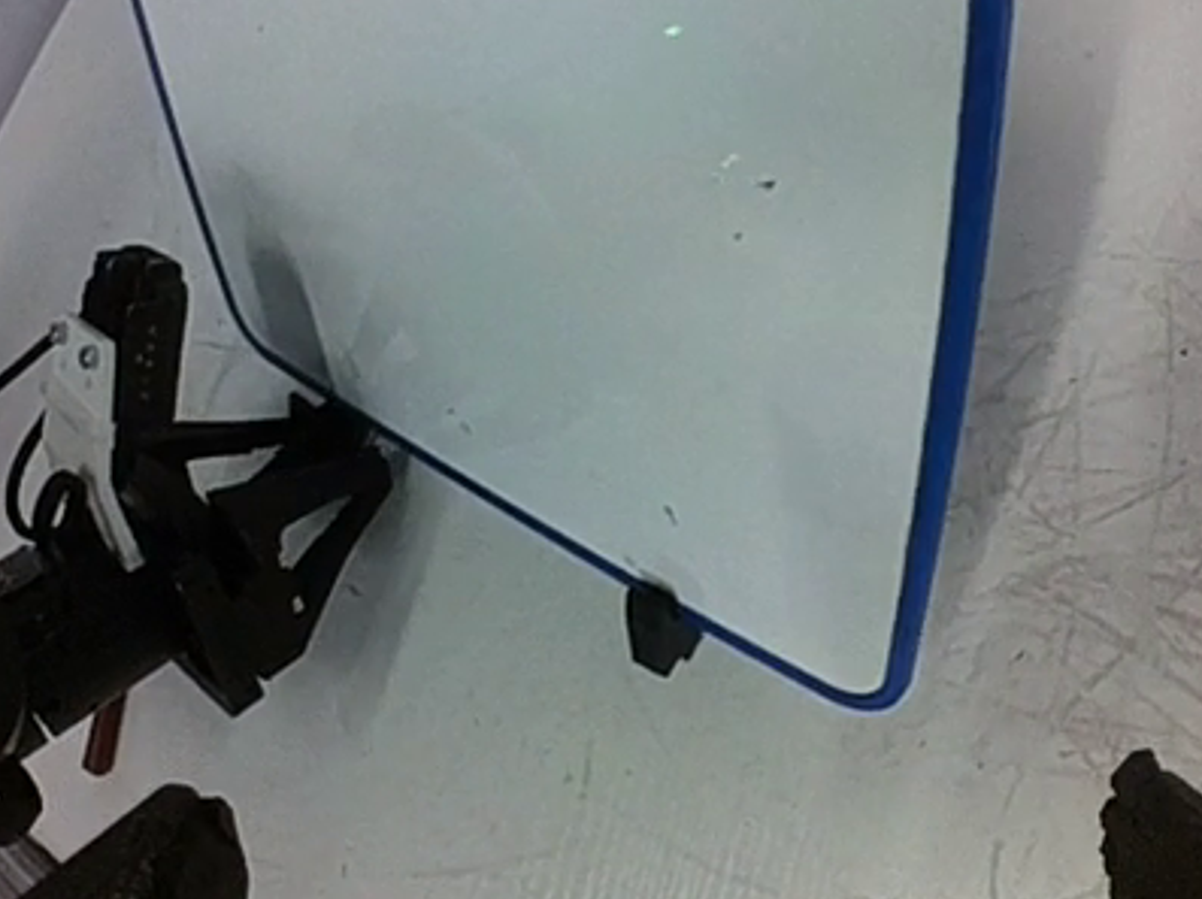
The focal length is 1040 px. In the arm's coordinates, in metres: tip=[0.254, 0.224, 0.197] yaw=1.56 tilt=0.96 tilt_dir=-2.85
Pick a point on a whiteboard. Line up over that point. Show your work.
Whiteboard: pixel (585, 134)
Spot straight below the gripper: (961, 796)
Error right in the image: about -0.042 m
Error up in the image: about 0.133 m
Image right, in the arm's axes = (cos(yaw), sin(yaw)) = (cos(1.56), sin(1.56)) = (0.011, 1.000)
Image up, in the arm's axes = (-sin(yaw), cos(yaw)) = (-1.000, 0.011)
Move = error right * image right + error up * image up = -0.042 * (0.011, 1.000) + 0.133 * (-1.000, 0.011) = (-0.133, -0.041) m
Goal = tip + move = (0.254, 0.224) + (-0.133, -0.041) = (0.121, 0.183) m
Length of the move = sqrt((-0.133)^2 + (-0.041)^2) = 0.139 m
Lined up to begin with (within 0.02 m)? 0.139 >= 0.02, so no
